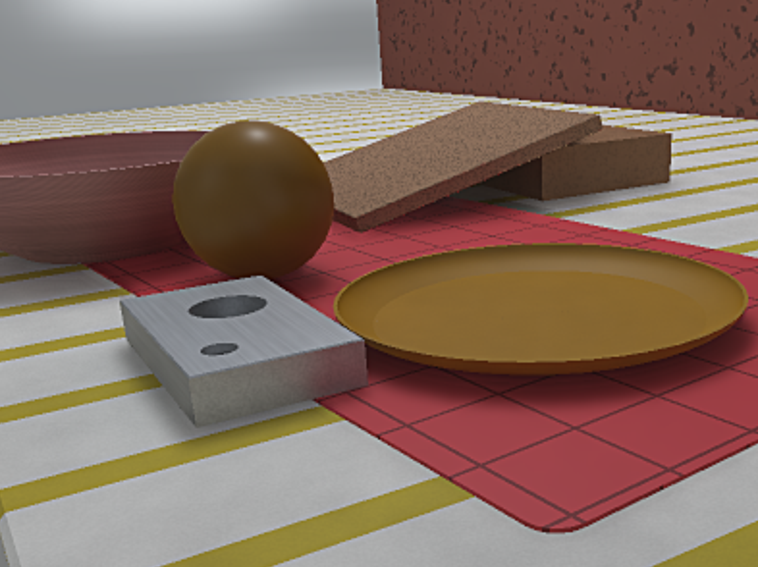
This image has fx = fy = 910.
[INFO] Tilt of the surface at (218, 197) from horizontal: 77°
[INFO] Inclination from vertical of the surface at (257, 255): 32°
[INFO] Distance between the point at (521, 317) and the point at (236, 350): 11 centimeters
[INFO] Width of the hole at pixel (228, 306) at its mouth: 3 centimeters
